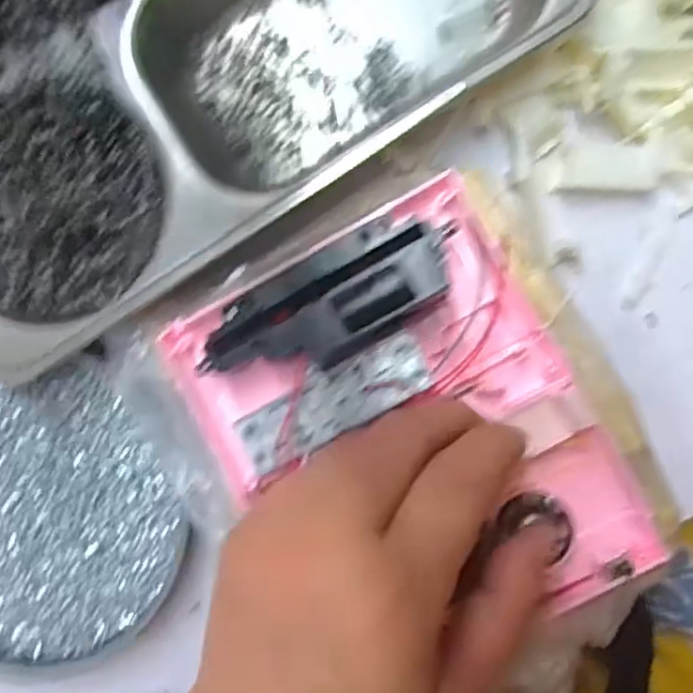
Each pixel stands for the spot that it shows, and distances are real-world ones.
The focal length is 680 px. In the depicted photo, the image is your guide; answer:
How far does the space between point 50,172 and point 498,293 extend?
182mm

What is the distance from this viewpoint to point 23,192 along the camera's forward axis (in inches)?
10.67

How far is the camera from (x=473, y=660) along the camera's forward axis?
199mm

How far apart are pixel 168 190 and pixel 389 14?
0.12 meters

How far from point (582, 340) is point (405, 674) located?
13.7 centimetres

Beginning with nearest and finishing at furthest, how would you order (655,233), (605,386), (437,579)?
(437,579) → (605,386) → (655,233)

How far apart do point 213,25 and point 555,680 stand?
0.30 meters

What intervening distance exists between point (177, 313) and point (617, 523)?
0.19 metres

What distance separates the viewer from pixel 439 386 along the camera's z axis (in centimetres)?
25.7

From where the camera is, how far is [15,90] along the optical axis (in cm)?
27.0

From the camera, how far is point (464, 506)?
0.19 meters

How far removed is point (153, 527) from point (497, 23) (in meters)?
0.26

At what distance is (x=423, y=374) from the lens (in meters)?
0.26

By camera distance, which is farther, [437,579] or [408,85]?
[408,85]

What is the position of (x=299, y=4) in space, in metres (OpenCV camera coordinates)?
(-0.021, -0.149, 0.294)

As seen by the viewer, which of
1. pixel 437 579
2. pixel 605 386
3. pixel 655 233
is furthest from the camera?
pixel 655 233

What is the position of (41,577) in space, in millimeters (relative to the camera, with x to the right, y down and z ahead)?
(-128, 97, 290)

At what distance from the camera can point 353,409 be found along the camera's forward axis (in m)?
0.26

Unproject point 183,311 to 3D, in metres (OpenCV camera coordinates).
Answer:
(-0.065, -0.014, 0.273)

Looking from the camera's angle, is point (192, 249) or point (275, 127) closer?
point (192, 249)

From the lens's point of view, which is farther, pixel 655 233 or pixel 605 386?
pixel 655 233

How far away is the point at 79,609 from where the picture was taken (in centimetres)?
29.1

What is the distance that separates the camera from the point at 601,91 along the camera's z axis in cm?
26.6
